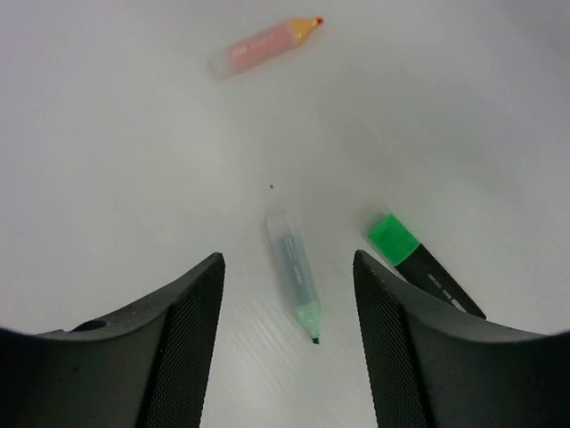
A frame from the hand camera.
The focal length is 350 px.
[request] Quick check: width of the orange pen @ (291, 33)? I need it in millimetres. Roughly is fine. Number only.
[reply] 24
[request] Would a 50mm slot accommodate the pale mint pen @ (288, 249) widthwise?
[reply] yes
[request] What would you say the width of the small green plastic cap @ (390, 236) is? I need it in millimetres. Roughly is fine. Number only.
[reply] 32
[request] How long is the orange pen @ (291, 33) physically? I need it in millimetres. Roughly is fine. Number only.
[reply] 106
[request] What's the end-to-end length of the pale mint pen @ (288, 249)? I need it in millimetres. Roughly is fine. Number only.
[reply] 107
